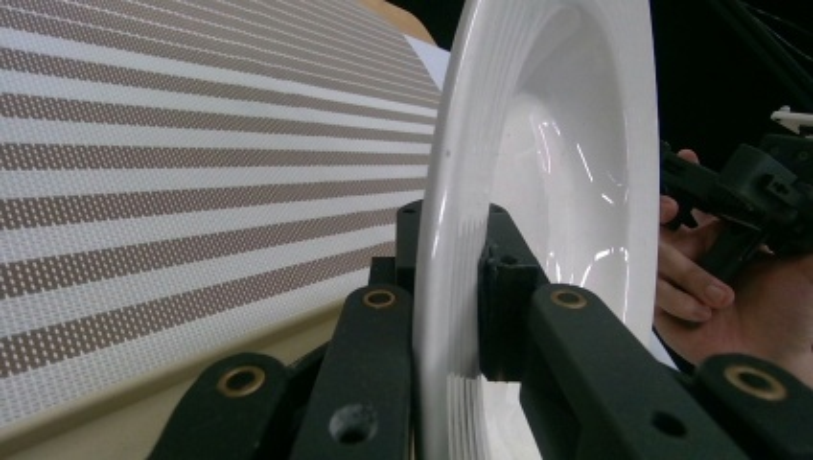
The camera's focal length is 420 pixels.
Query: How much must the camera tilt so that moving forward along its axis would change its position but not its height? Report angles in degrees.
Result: 34
